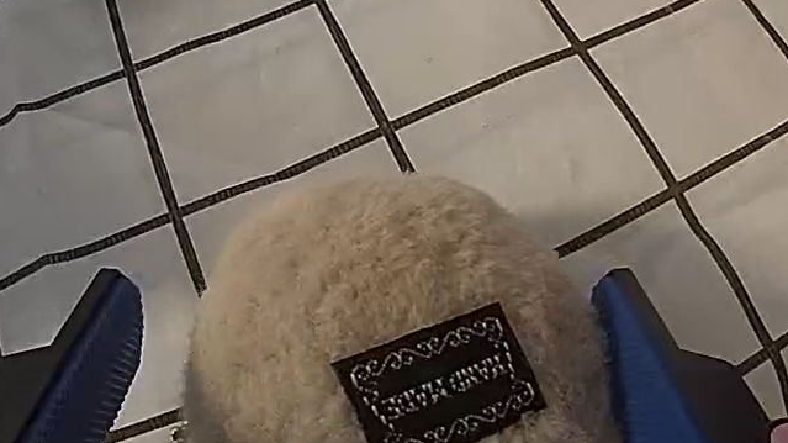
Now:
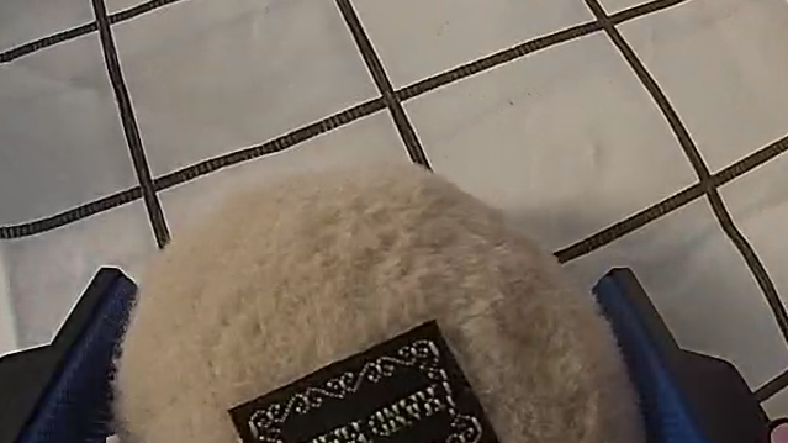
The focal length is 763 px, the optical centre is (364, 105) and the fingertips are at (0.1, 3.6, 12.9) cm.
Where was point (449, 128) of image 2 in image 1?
[440, 153]
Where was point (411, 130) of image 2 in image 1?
[405, 156]
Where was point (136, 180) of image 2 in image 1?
[165, 208]
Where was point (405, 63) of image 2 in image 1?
[398, 96]
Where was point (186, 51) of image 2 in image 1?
[204, 93]
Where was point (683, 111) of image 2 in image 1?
[651, 126]
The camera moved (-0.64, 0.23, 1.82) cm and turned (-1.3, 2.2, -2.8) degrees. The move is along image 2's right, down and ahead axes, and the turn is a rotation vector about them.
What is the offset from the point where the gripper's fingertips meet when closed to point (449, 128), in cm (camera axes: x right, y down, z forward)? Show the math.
Same point in image 1: (440, 153)
Lens distortion: small
Without the rotation = (440, 153) rotated by (1.3, -2.2, 2.8) degrees = (408, 138)
Shift in x = 408 - 449 = -41 px
Pixels from centre = 408 - 364 = 44 px
Depth = (focal length * move right - pixels from centre * move ahead) / shift = (763 * (-0.64) - 44 * 1.82) / (-41) = (-488.32 - 80.08) / (-41) = -568.4 / (-41) = 13.9 cm
Right of the camera = (x - centre x) * depth / focal length = (449 - 364) * 13.9 / 763 = 1.5 cm
Down from the camera = (y - centre y) * depth / focal length = (128 - 105) * 13.9 / 763 = 0.4 cm
From the fingertips = (right, down, depth) - fingertips = (1.5, 0.4, 13.9) - (0.1, 3.6, 12.9) = (1.4, -3.2, 1.0) cm
Between the fingers? no
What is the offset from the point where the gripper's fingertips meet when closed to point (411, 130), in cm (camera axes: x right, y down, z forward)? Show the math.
Same point in image 1: (405, 156)
Lens distortion: small
Without the rotation = (405, 156) rotated by (1.3, -2.2, 2.8) degrees = (374, 140)
Shift in x = 374 - 411 = -37 px
Pixels from centre = 374 - 364 = 10 px
Depth = (focal length * move right - pixels from centre * move ahead) / shift = (763 * (-0.64) - 10 * 1.82) / (-37) = (-488.32 - 18.2) / (-37) = -506.52 / (-37) = 13.7 cm
Right of the camera = (x - centre x) * depth / focal length = (411 - 364) * 13.7 / 763 = 0.8 cm
Down from the camera = (y - centre y) * depth / focal length = (130 - 105) * 13.7 / 763 = 0.4 cm
From the fingertips = (right, down, depth) - fingertips = (0.8, 0.4, 13.7) - (0.1, 3.6, 12.9) = (0.7, -3.2, 0.8) cm
Between the fingers? no
